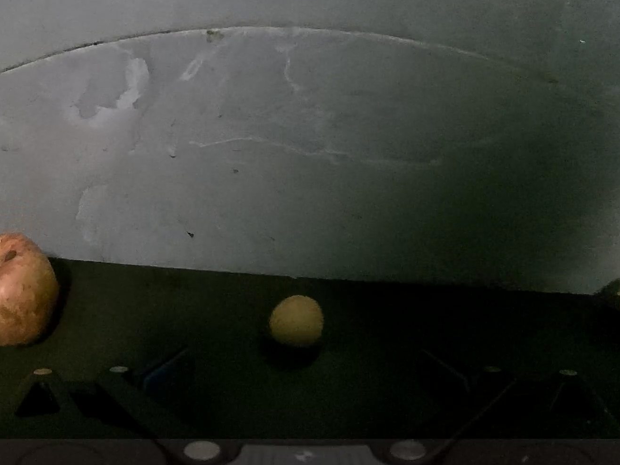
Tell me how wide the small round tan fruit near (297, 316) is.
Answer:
0.027 m
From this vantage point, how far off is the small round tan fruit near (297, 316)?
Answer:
0.169 m
